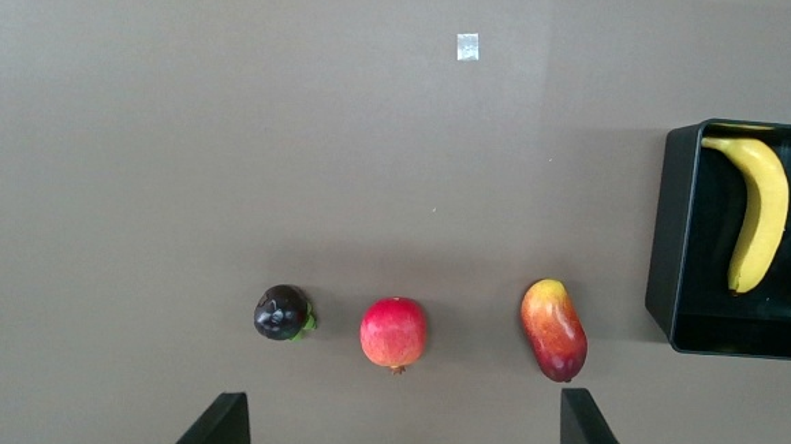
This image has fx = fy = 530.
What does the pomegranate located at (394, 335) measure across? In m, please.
Approximately 0.076 meters.
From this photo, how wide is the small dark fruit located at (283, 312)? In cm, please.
Approximately 6.5 centimeters.
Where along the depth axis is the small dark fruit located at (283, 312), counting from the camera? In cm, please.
Approximately 59.2 centimeters.
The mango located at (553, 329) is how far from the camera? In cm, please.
Approximately 59.7 centimeters.
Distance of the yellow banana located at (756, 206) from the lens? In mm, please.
Approximately 597 millimeters.
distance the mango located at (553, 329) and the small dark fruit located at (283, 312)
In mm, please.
Approximately 305 millimeters.
